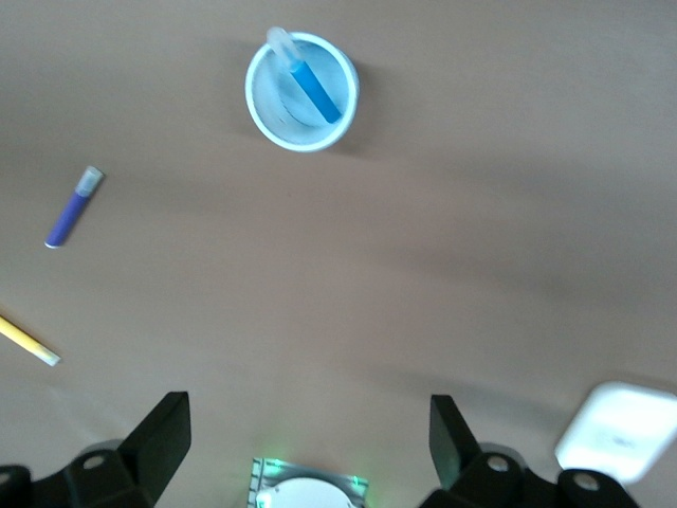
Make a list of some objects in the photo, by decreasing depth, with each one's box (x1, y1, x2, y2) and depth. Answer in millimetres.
yellow marker: [0, 316, 61, 366], 591 mm
white device: [555, 382, 677, 484], 558 mm
blue marker: [44, 166, 104, 249], 471 mm
light blue cup: [245, 32, 359, 152], 398 mm
blue marker: [268, 28, 342, 124], 304 mm

